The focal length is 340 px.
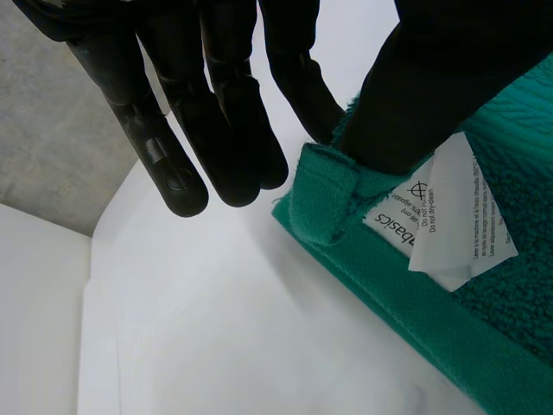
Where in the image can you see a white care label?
(441, 216)

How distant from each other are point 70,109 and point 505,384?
0.61m

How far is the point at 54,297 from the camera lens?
17.29 inches

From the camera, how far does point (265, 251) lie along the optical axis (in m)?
0.22

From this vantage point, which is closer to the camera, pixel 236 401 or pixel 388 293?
pixel 388 293

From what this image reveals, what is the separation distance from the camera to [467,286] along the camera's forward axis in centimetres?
12.6

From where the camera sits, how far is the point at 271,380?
0.564ft

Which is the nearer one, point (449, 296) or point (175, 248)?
point (449, 296)

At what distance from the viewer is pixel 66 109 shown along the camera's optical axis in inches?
20.59

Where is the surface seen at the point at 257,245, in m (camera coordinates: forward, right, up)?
(0.228, -0.013, -0.023)

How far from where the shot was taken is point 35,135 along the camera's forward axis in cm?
52.0

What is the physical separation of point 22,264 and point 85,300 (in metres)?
0.10

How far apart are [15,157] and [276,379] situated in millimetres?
563

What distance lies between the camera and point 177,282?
11.21 inches

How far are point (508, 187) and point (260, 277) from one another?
5.48 inches

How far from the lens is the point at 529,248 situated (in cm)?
11.9

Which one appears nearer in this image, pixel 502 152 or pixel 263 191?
pixel 502 152

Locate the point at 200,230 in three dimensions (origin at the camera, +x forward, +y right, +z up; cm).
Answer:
(29.6, -6.7, -1.7)
